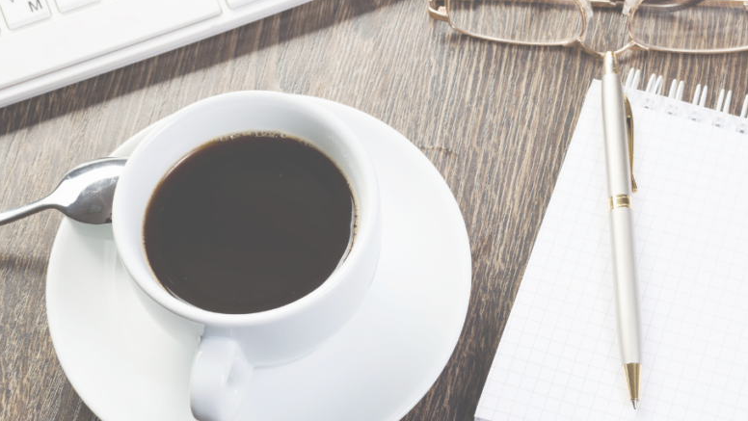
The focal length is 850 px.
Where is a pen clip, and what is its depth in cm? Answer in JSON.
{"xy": [630, 141], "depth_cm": 30.7}
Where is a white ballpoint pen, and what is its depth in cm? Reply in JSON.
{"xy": [622, 220], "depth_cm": 29.3}
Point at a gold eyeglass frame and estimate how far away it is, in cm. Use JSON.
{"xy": [606, 3], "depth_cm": 33.2}
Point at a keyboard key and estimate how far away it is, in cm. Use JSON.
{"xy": [89, 34], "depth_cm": 31.0}
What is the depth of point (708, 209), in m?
0.30
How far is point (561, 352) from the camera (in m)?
0.29
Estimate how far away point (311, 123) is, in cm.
26.1
